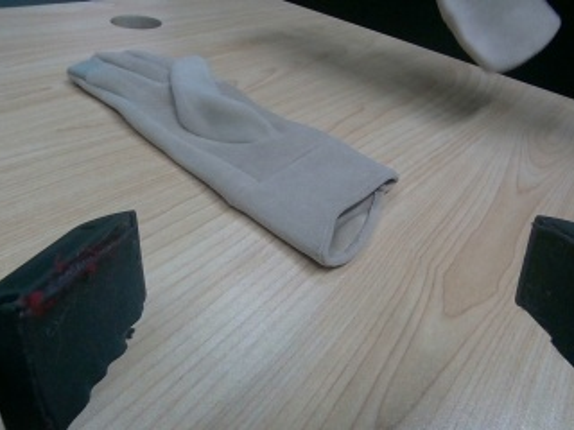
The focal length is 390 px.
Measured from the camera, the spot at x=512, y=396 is 5.3 in away.
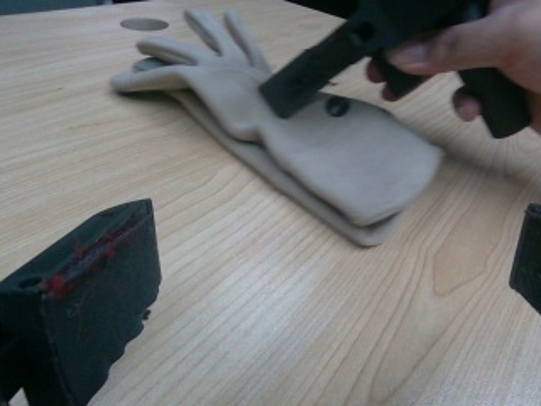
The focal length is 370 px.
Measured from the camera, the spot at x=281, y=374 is 4.9 in away.
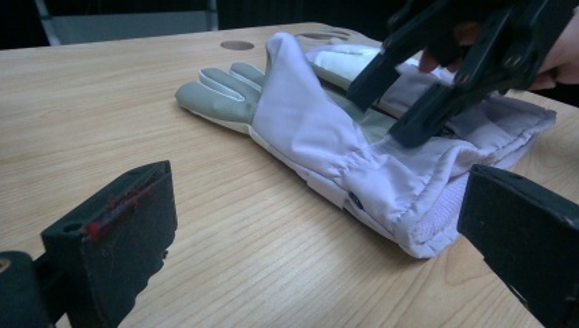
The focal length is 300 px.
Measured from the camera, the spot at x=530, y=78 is 5.8 in away.
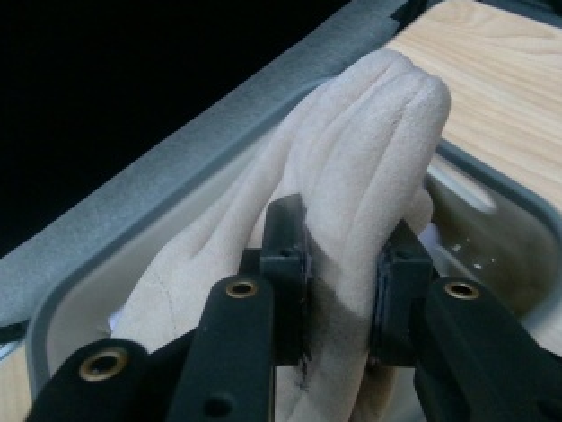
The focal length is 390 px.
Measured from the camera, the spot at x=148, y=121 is 47.7 in away.
